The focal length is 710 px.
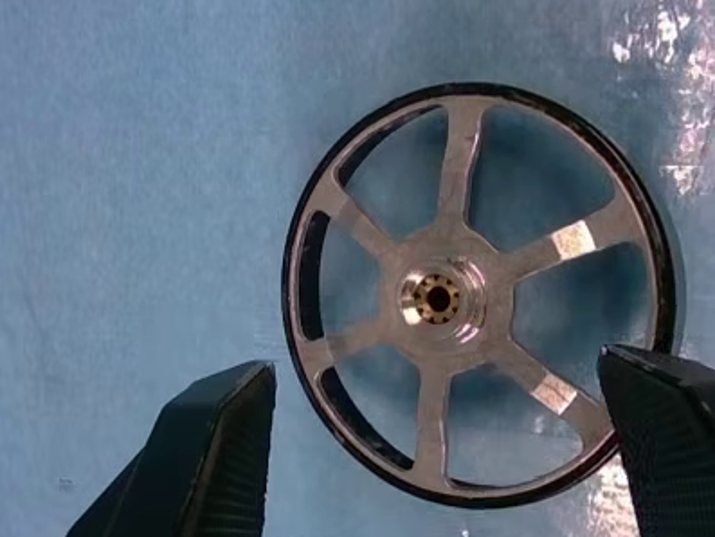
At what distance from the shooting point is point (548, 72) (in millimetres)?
156

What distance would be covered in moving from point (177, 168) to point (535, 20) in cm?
10.4

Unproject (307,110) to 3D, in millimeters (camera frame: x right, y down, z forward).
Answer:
(-13, -40, 181)

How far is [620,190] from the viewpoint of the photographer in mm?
140

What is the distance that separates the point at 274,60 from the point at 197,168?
38 millimetres

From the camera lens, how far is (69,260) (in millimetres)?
222

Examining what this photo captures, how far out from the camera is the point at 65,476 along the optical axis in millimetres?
242

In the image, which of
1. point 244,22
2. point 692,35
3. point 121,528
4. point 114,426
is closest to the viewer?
point 121,528

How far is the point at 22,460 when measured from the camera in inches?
9.80

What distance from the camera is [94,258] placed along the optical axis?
218 mm

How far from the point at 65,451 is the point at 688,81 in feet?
0.711

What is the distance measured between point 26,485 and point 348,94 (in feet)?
0.601

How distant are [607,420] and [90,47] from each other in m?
0.170

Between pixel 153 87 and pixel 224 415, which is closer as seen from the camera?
pixel 224 415

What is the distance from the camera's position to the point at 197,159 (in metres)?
0.198

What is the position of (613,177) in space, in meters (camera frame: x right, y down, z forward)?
(0.051, -0.018, 0.141)

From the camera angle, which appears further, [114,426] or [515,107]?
[114,426]

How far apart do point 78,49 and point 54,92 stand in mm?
16

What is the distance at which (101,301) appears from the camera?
8.68 inches

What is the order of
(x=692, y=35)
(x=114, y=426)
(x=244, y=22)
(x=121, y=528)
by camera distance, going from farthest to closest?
(x=114, y=426) → (x=244, y=22) → (x=692, y=35) → (x=121, y=528)

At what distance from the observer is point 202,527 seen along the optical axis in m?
0.068

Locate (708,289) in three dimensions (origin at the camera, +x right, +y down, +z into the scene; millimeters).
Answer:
(76, 5, 151)

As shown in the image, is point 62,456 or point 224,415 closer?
point 224,415
